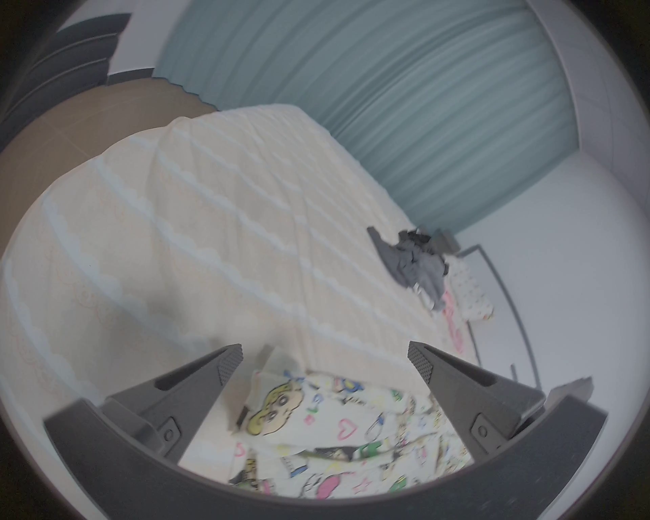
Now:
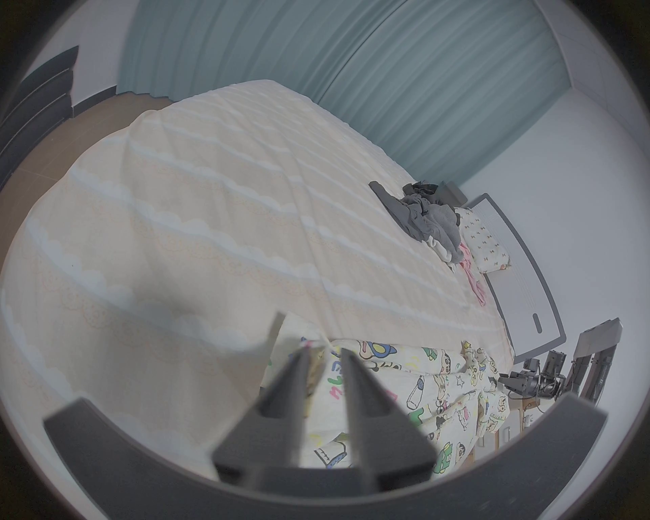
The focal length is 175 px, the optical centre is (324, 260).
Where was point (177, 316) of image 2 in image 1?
[184, 333]
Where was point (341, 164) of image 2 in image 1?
[344, 206]
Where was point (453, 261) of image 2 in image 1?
[435, 309]
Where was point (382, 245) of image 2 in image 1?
[368, 290]
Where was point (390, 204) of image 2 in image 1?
[383, 251]
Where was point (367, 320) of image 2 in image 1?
[342, 358]
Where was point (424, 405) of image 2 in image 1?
[383, 439]
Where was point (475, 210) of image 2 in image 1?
[466, 259]
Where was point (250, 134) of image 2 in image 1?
[267, 166]
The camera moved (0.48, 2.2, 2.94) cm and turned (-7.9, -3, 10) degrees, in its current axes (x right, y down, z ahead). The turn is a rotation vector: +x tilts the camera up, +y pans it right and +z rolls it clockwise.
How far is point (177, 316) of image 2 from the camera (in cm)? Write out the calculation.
Match in image 1: (184, 333)
Lens distortion: too large to triangulate
Depth ≈ 9.5 cm
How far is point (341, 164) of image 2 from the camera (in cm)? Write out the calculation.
Match in image 1: (344, 206)
Lens distortion: too large to triangulate
Depth ≈ 40.4 cm
